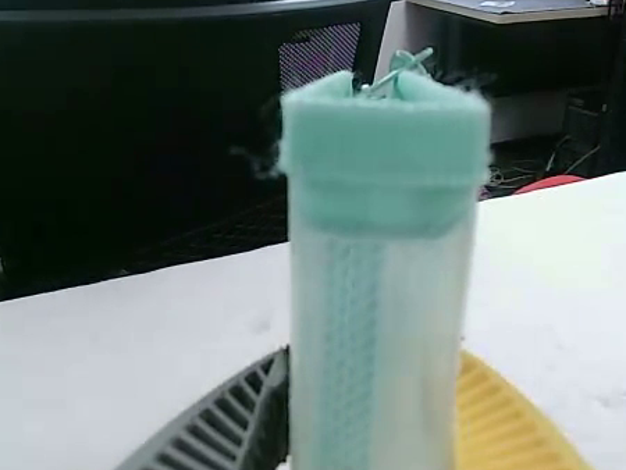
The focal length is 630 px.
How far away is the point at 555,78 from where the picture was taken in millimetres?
2696

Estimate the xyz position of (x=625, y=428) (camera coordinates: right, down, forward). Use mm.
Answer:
(173, 107, 342)

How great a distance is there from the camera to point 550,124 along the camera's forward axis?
2.79m

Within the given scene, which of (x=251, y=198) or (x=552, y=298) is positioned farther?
(x=251, y=198)

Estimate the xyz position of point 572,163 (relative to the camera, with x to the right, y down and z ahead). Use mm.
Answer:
(1037, -286, 2489)

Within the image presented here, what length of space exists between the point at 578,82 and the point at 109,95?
2.57 metres

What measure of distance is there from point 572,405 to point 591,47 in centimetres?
267.4

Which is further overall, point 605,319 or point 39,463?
point 605,319

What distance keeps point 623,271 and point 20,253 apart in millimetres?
634

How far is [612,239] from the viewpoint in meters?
0.54

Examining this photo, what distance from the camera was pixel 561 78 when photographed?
8.867ft

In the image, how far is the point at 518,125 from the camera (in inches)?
108.52

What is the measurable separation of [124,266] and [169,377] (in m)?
0.34

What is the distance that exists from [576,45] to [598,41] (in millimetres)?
97

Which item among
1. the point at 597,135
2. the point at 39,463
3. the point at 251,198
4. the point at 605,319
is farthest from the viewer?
the point at 597,135

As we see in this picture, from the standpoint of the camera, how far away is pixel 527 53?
261.1 centimetres

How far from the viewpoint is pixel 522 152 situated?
2697 millimetres

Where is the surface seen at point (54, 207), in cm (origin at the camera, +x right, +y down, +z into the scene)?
(-27.7, -2.9, 68.7)

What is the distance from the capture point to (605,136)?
88.12 inches

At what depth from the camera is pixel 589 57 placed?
8.793 feet

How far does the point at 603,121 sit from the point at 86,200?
2059mm

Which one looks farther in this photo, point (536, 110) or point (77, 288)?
point (536, 110)

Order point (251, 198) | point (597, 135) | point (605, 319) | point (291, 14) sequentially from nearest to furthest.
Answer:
point (605, 319) < point (291, 14) < point (251, 198) < point (597, 135)
